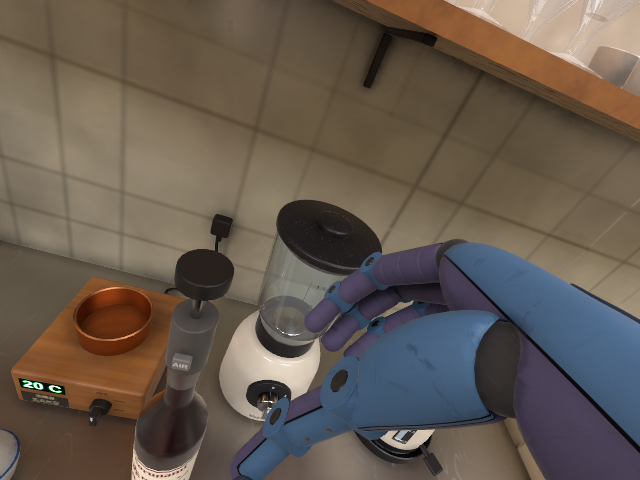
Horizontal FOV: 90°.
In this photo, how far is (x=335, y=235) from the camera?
401 mm

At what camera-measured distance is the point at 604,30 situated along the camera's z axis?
44.8 cm

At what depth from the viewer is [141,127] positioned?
52.7 centimetres

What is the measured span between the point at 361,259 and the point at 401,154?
0.248 metres

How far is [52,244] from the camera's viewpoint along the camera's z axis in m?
0.664

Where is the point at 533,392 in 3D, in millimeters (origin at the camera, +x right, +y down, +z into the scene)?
(43, 31, 64)

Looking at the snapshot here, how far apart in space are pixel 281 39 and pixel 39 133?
1.418ft

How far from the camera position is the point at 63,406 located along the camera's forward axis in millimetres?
466

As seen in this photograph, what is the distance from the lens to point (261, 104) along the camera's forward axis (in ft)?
1.659

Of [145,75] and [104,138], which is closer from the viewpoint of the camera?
[145,75]

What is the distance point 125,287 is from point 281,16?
1.560 ft

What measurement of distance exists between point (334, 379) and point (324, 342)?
8.4 centimetres

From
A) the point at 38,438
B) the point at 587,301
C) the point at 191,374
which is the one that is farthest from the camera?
the point at 38,438

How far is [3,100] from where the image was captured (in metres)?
0.505

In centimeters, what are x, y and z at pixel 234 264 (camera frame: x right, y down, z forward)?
(-18.4, 5.3, 69.2)

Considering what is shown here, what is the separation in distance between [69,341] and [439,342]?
570 millimetres

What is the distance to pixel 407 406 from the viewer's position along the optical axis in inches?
3.46

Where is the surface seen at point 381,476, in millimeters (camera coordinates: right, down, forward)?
(107, 411, 559)

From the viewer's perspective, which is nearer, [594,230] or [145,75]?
[145,75]

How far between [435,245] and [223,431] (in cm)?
54.0

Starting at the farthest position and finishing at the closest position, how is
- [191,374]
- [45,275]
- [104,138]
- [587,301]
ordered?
[45,275], [104,138], [191,374], [587,301]

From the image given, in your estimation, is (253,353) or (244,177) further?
(244,177)

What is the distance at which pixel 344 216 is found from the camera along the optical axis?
0.465m
